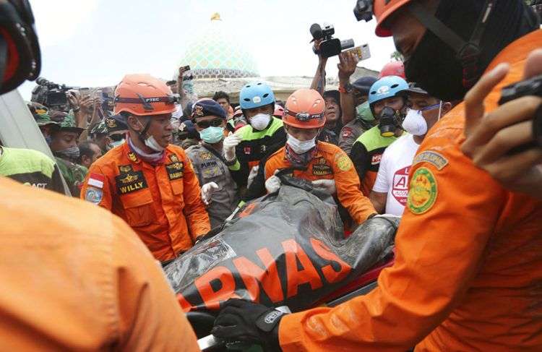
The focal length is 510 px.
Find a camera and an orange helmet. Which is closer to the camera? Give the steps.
Camera: at (328, 40), depth ≈ 326.4 cm
Orange helmet: at (143, 96), depth ≈ 230.9 cm
Compare the depths: 230.9 < 326.4
Closer: orange helmet
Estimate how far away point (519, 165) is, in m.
0.995
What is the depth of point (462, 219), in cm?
114.5
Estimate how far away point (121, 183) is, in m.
2.211
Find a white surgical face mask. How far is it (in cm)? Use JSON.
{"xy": [418, 121], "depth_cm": 232.1}
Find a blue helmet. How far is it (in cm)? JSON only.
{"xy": [386, 88], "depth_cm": 286.7}
